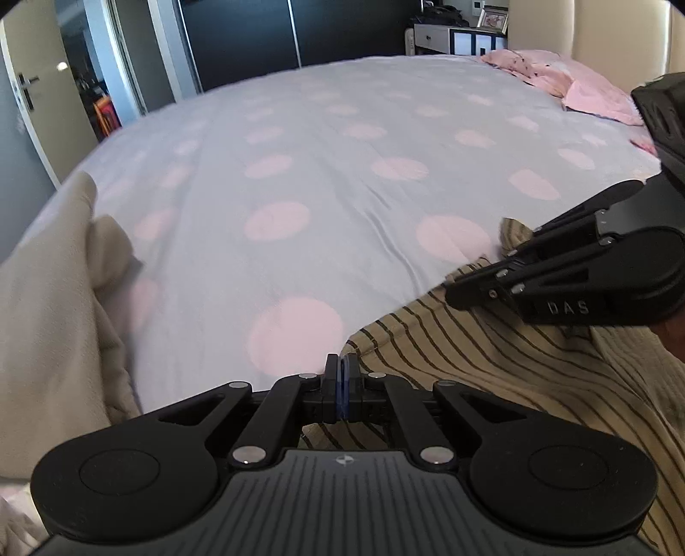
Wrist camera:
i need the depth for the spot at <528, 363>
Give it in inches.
The depth is 6.7 in.

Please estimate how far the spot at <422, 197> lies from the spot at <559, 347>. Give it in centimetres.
approx 23.0 cm

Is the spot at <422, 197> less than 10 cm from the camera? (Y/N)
N

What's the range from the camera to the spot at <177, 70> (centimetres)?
160.7 cm.

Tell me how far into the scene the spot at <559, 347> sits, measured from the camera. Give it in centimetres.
Around 16.8 cm.

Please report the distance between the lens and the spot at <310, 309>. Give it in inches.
Roughly 9.9 in from the viewpoint.

